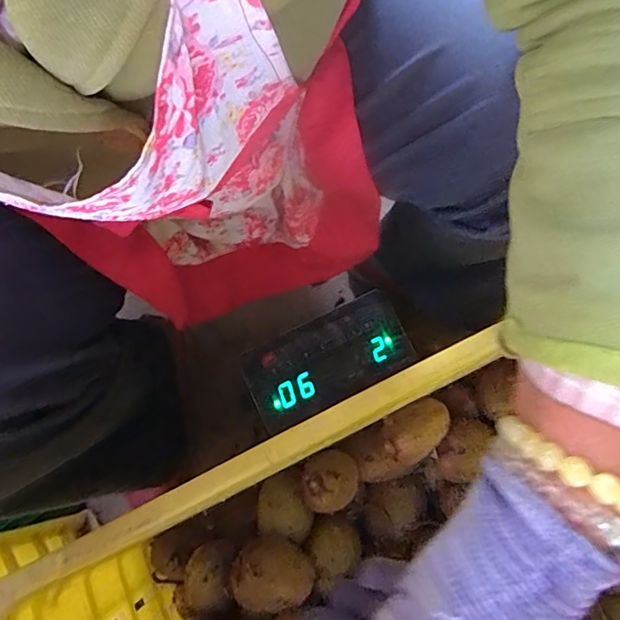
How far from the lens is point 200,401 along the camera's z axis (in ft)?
2.17

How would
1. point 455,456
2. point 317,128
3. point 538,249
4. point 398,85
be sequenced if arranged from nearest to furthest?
point 538,249 → point 398,85 → point 317,128 → point 455,456

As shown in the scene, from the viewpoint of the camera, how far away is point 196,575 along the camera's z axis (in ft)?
1.34

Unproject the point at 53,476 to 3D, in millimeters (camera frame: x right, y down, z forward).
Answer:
(-174, 113, 342)

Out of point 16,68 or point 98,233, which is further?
point 98,233

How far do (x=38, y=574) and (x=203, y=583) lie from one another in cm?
17.0

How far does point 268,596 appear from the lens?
0.38 metres

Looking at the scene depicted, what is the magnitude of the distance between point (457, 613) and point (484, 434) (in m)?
0.29

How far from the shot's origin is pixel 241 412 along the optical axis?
667 mm

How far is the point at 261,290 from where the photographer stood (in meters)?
0.55

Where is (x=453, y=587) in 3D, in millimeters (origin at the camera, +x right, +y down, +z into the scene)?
(51, 97, 173)

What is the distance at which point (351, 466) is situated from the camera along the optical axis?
0.44 meters

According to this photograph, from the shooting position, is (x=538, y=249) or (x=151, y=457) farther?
(x=151, y=457)

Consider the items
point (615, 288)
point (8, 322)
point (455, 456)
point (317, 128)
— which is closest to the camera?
point (615, 288)

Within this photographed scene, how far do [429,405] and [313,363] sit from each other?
0.19 meters

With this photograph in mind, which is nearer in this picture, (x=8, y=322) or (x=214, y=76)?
(x=214, y=76)

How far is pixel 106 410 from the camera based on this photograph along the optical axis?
12.43 inches

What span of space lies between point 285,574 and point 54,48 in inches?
14.60

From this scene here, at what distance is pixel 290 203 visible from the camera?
42.7 cm

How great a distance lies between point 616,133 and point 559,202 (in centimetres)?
3.0

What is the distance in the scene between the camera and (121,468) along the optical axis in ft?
1.30

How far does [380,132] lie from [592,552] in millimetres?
275

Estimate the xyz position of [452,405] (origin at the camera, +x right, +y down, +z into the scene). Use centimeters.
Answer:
(13.3, 8.9, 45.5)
